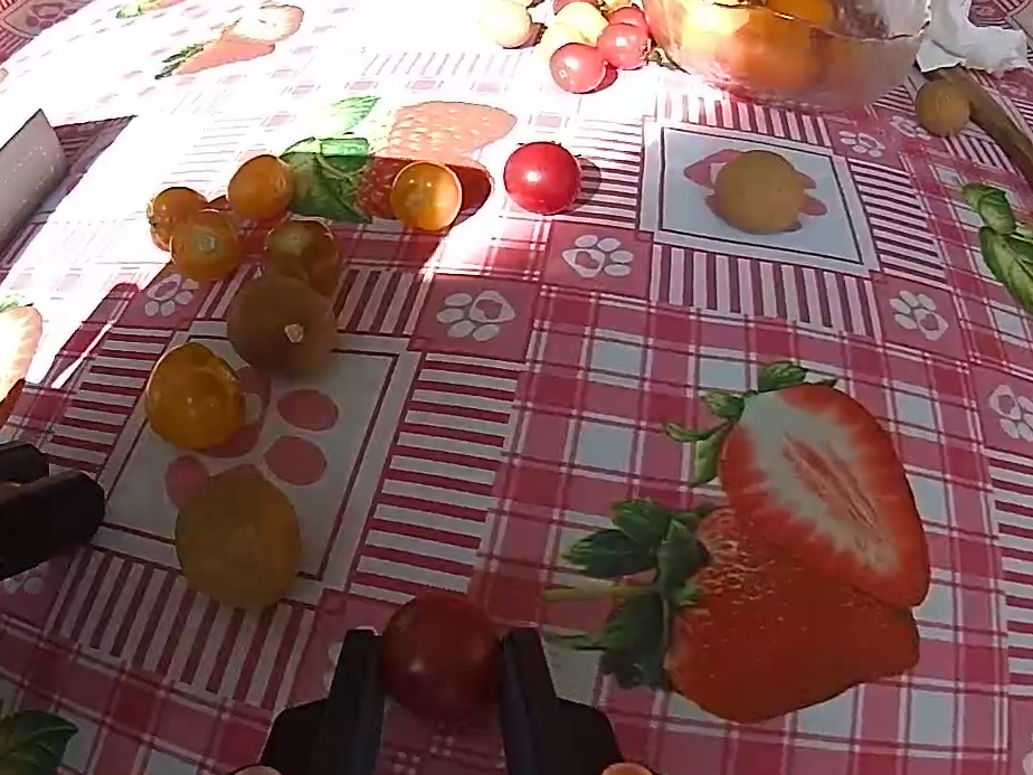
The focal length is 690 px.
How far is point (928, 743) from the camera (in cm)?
10.6
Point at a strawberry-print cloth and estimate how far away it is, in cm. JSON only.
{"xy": [543, 405], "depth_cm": 15.9}
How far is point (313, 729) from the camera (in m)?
0.089
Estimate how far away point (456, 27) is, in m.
0.273
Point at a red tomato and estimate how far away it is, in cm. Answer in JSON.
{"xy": [438, 646], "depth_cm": 11.1}
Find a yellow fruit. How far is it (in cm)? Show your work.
Pixel: (239, 526)
Edge pixels: (193, 494), (288, 589)
Size in pixels = √((288 − 193)² + (589 − 494)²) = 134 px
Real size ≈ 2.7 cm
Depth = focal length × real size ÷ size in pixels = 690 × 2.7 ÷ 134 = 13.9 cm
